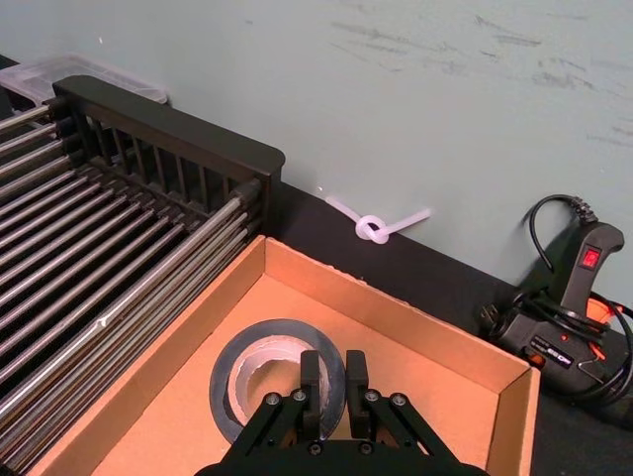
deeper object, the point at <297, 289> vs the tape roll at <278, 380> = the point at <297, 289>
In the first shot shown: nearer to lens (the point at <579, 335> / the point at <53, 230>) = the point at <579, 335>
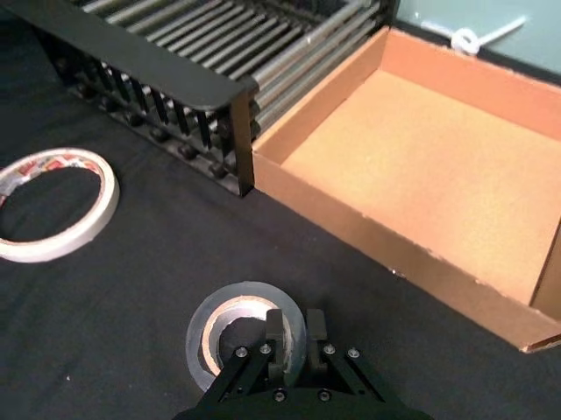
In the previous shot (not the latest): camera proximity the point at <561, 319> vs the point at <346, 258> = the point at <561, 319>
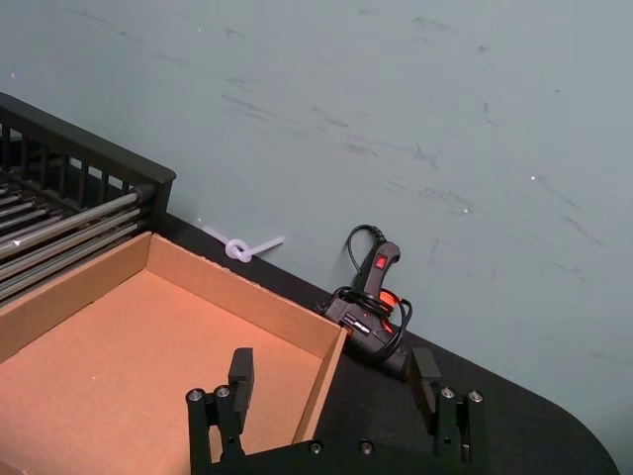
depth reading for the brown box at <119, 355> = 28 cm
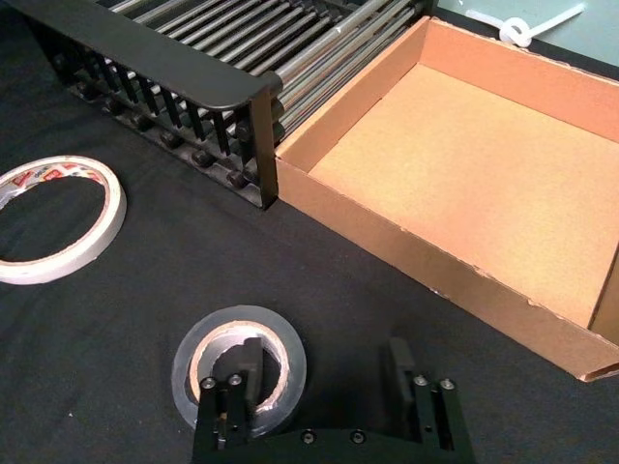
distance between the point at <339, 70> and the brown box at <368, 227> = 12 cm
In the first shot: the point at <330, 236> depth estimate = 35 cm
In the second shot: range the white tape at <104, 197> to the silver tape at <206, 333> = 12 cm
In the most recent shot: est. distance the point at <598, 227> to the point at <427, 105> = 15 cm
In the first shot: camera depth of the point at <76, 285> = 28 cm
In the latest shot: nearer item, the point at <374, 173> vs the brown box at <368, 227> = the brown box at <368, 227>
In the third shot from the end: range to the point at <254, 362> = 15 cm
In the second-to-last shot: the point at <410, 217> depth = 38 cm
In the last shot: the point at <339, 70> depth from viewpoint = 25 cm
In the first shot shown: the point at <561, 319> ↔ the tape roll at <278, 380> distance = 18 cm
